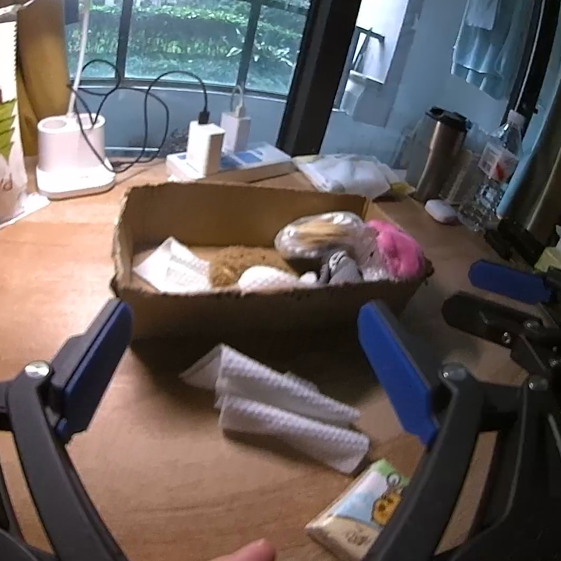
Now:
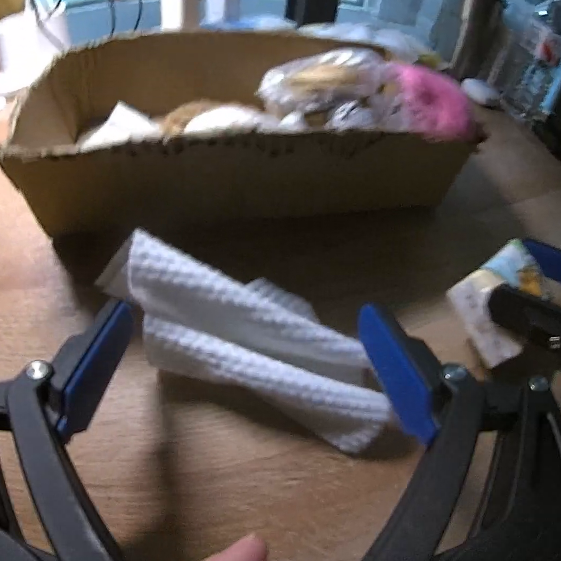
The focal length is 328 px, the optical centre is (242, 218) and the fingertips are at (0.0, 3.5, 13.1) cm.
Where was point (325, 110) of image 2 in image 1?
[323, 255]
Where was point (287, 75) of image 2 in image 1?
[299, 230]
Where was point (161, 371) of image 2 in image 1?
[229, 429]
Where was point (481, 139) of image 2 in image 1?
[430, 274]
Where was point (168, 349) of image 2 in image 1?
[239, 415]
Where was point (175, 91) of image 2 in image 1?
[210, 228]
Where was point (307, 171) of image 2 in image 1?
[316, 305]
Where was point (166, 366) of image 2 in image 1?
[235, 426]
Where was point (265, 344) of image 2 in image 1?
[296, 408]
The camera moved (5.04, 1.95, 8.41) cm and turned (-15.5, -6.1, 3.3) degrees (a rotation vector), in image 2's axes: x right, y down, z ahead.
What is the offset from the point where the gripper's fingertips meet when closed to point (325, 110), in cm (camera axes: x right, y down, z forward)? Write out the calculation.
Match in image 1: (323, 255)
Lens distortion: too large to triangulate
Depth ≈ 18.8 cm
Right of the camera ≈ 5.1 cm
Down from the camera ≈ -6.6 cm
Offset = (right, down, depth) - fingertips = (5.1, -6.6, 18.8) - (0.0, 3.5, 13.1) = (5.1, -10.1, 5.7) cm
Between the fingers? no
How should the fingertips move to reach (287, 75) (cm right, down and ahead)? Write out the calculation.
Match in image 1: (299, 230)
Lens distortion: too large to triangulate
Depth ≈ 18.7 cm
Right of the camera ≈ 2.8 cm
Down from the camera ≈ -8.8 cm
Offset = (right, down, depth) - fingertips = (2.8, -8.8, 18.7) - (0.0, 3.5, 13.1) = (2.8, -12.3, 5.6) cm
Between the fingers? no
